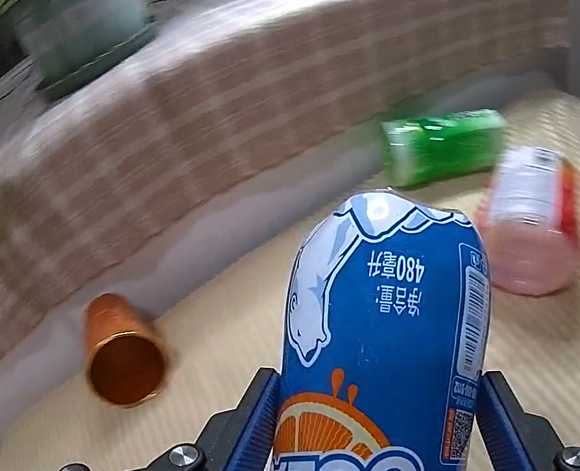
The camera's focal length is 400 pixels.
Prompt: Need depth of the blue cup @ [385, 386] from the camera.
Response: 8.2 cm.

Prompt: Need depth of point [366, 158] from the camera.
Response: 40.6 cm.

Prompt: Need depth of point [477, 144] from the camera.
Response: 33.9 cm.

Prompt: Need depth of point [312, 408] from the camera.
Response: 8.6 cm.

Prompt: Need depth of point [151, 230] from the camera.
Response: 33.4 cm.

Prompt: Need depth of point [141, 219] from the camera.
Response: 32.4 cm.

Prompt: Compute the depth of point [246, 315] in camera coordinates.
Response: 33.3 cm.

